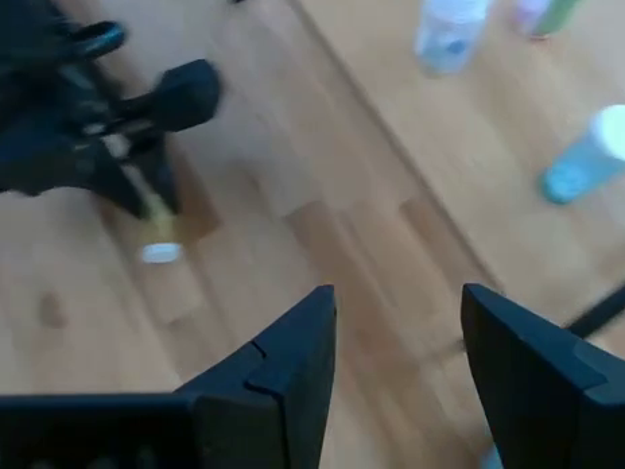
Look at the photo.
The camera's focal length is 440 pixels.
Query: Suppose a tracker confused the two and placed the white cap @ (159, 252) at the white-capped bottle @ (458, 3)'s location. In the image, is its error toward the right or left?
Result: Right.
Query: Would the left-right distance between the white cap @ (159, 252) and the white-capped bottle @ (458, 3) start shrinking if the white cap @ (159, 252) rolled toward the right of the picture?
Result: Yes.
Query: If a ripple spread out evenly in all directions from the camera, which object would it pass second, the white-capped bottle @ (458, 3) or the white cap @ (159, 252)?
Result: The white cap.
